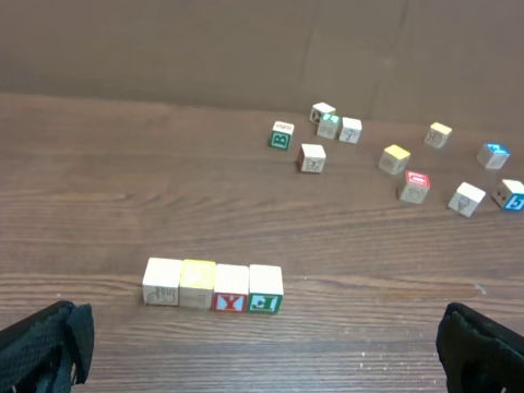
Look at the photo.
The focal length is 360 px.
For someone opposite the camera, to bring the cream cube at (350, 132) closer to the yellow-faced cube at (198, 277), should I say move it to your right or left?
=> right
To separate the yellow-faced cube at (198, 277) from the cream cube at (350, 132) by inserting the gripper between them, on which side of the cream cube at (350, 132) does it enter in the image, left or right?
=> left
